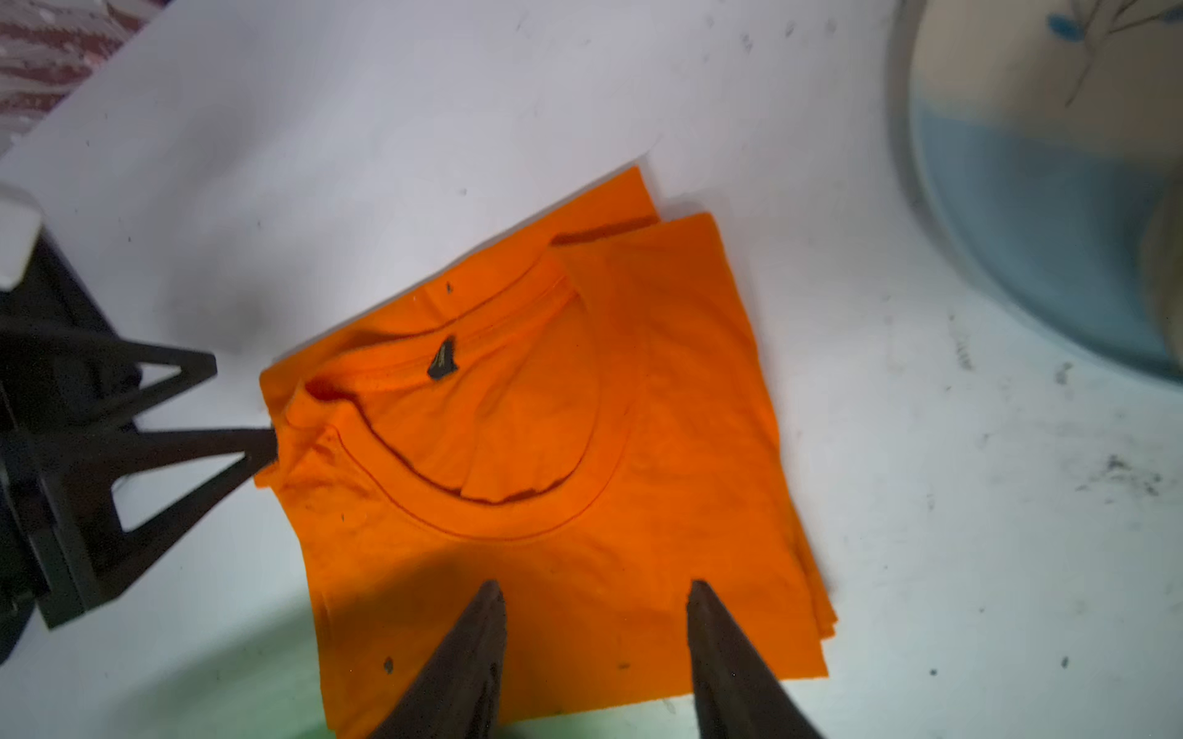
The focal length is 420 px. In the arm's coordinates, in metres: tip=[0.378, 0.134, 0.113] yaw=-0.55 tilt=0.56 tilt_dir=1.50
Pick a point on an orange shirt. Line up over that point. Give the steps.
Orange shirt: at (575, 480)
Going straight down, the gripper lands at: (652, 492)
Offset right in the picture: about -0.036 m
Offset up in the picture: about 0.004 m
Picture right, in the arm's axes = (cos(yaw), sin(yaw)) = (cos(-0.55), sin(-0.55)) = (0.853, -0.523)
Picture up, in the arm's axes = (-sin(yaw), cos(yaw)) = (0.523, 0.853)
Move = offset right * picture right + offset up * picture up = -0.036 * (0.853, -0.523) + 0.004 * (0.523, 0.853) = (-0.029, 0.022) m
Target = tip + move = (0.378, 0.134) + (-0.029, 0.022) = (0.349, 0.156) m
Length of the move = sqrt((-0.029)^2 + 0.022^2) = 0.036 m
Lined up already (within 0.02 m)? 0.036 >= 0.02, so no
